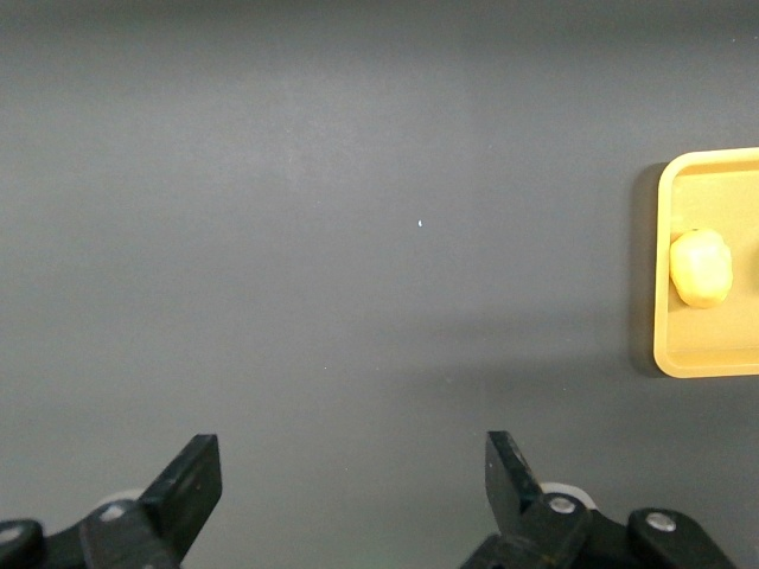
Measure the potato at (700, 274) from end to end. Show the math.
Actual size: about 8.7 cm
Opposite edges: (700, 230), (700, 307)
Size in pixels = 307 - 230 = 77 px
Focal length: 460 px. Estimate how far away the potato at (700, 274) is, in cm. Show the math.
Depth = focal length * actual size / size in pixels = 460 * 8.7 / 77 = 52.0 cm
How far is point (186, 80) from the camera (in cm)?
54.0
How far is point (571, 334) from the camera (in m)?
0.57
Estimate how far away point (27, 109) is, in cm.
55.4
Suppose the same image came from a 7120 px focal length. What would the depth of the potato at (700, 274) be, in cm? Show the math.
Depth = focal length * actual size / size in pixels = 7120 * 8.7 / 77 = 804.5 cm
